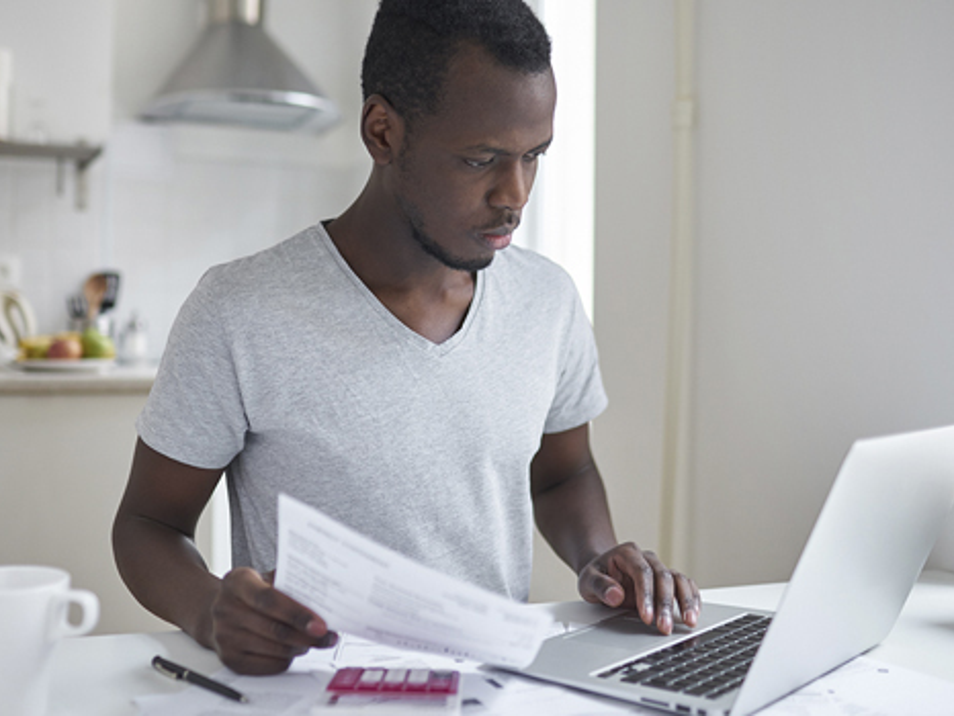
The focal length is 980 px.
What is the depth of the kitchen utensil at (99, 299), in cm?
289.6
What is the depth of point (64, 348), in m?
2.311
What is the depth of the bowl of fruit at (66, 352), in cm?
232.6
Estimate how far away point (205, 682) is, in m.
0.721
